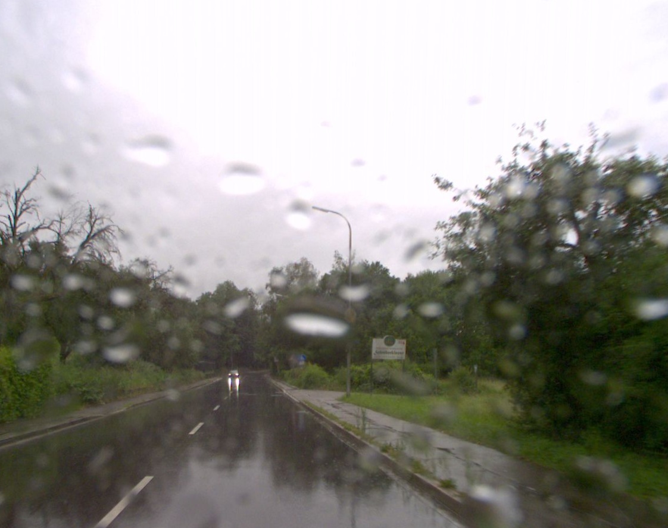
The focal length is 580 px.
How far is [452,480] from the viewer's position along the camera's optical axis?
6954 millimetres

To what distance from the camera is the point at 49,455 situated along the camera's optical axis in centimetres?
1751

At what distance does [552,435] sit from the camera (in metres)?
10.8

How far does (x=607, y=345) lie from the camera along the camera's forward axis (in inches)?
403

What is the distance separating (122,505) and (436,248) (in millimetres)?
7752

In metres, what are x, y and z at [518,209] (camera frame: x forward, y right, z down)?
(9.30, 2.60, -0.71)

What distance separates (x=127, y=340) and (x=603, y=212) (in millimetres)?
27968

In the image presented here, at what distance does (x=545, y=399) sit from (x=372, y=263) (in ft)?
202

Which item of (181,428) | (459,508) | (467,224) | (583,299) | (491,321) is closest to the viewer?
(459,508)

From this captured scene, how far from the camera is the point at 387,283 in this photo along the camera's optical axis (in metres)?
74.6

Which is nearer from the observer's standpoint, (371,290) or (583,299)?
(583,299)

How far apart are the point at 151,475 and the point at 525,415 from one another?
286 inches

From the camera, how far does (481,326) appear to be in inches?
466

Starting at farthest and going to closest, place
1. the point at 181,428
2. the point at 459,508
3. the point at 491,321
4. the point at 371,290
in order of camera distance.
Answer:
the point at 371,290 > the point at 181,428 > the point at 491,321 > the point at 459,508

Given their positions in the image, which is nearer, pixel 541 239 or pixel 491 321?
pixel 541 239

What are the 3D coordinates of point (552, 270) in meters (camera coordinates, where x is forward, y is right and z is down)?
(10.02, 3.37, 0.19)

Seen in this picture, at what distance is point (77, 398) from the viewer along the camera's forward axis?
23110 millimetres

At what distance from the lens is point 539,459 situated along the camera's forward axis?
27.9ft

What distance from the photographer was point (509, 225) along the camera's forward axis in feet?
30.0

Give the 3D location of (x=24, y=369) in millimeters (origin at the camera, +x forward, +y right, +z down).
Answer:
(16379, -9617, 3142)

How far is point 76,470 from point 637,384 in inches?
1159

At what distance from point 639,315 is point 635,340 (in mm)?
327
